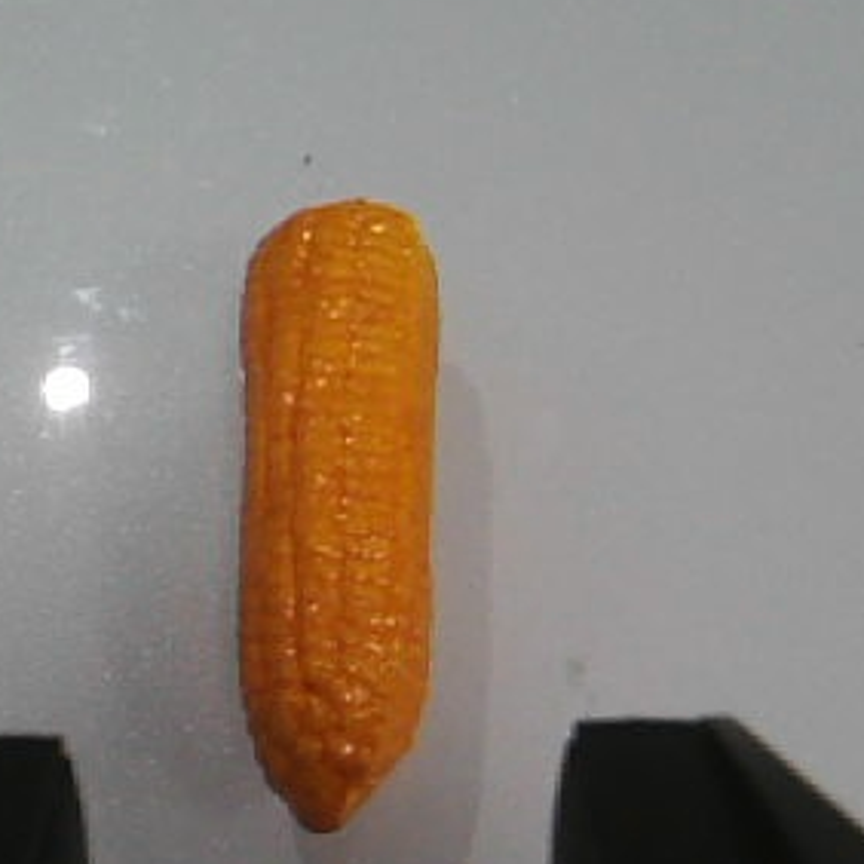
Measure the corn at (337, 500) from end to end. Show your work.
Physical size ≈ 13.3 cm
Edges: (334, 828), (341, 203)
Size in pixels = sqrt((341 - 334)^2 + (828 - 203)^2) = 625 px
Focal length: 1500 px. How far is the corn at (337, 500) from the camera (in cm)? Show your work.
Depth = focal length * physical size / size in pixels = 1500 * 13.3 / 625 = 31.9 cm
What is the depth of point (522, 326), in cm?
36.2
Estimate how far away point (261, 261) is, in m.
0.33
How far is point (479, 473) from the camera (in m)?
0.34
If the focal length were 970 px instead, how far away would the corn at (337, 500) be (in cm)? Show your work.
Depth = focal length * physical size / size in pixels = 970 * 13.3 / 625 = 20.6 cm
